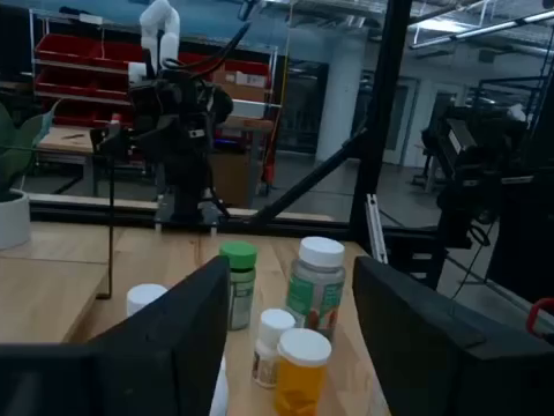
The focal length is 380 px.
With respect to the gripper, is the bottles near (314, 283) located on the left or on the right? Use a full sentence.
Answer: The bottles near (314, 283) lies to the gripper's right.
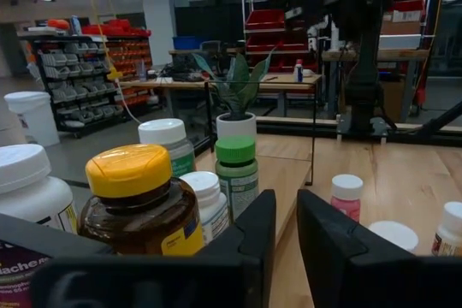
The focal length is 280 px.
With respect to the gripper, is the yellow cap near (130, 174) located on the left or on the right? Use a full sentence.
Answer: The yellow cap near (130, 174) lies to the gripper's left.
